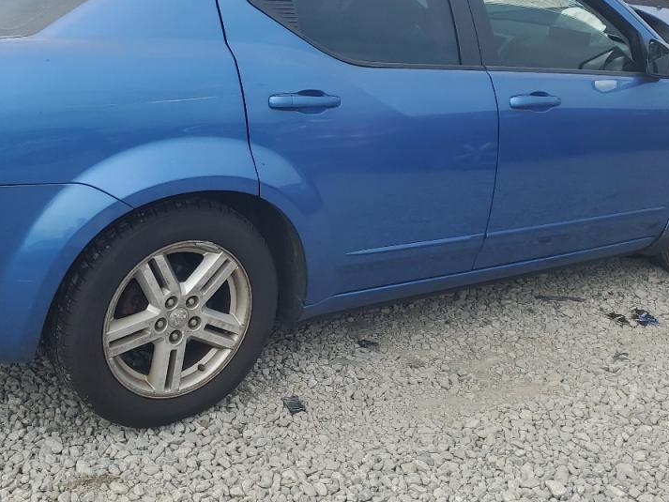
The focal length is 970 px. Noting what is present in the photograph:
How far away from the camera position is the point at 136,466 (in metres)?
2.84

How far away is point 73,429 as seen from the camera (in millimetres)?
2972

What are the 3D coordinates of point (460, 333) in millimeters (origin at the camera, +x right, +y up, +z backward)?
(486, -318, -3865)

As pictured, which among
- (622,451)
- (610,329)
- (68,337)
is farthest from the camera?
(610,329)

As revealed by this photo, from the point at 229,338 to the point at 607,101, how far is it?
5.84 ft

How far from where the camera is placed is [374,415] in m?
3.24

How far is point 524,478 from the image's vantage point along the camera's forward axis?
2981 millimetres

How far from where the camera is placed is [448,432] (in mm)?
3176

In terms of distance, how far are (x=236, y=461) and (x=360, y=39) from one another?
138cm

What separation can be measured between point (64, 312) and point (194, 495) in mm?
625

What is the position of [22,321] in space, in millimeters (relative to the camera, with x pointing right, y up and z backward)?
(-843, -190, -2599)

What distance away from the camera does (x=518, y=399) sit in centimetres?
342

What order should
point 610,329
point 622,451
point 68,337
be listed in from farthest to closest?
point 610,329 → point 622,451 → point 68,337

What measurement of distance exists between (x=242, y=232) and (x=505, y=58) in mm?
1259

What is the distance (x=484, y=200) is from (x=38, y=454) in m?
1.72

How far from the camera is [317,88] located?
2961 mm

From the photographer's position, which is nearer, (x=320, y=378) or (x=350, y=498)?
(x=350, y=498)

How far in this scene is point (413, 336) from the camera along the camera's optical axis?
3.81 m

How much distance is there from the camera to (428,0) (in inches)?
133

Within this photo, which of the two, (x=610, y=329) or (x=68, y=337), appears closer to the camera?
(x=68, y=337)

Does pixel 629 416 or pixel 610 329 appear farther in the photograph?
pixel 610 329

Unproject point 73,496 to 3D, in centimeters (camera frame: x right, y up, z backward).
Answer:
(-72, -67, -269)

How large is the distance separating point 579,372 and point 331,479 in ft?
3.97
